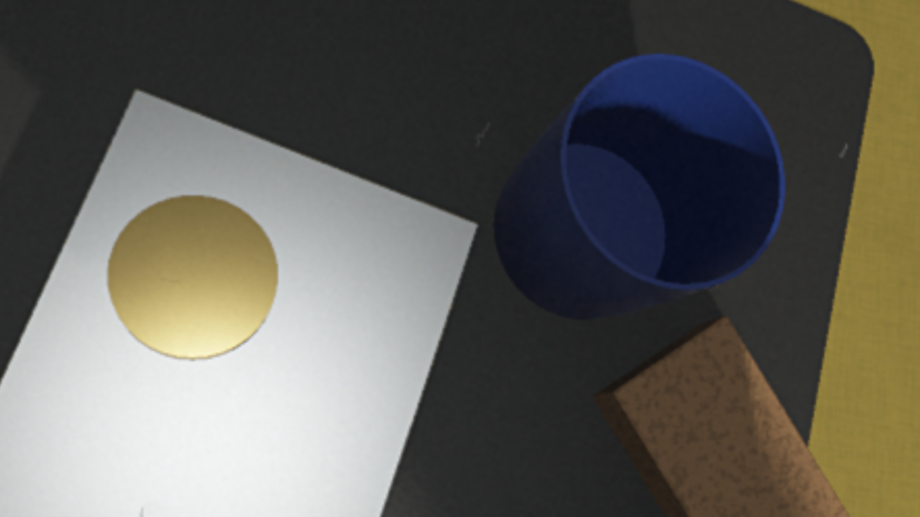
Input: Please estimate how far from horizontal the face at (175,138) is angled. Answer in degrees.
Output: 0°
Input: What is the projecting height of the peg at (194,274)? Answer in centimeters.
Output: 0.8 cm
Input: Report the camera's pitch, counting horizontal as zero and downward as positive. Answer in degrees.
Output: 72°
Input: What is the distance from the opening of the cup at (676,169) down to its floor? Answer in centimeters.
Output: 6.2 cm
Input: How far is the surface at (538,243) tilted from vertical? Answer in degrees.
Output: 1°
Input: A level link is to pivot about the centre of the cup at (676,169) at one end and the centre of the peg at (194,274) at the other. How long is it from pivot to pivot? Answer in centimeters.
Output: 11.4 cm
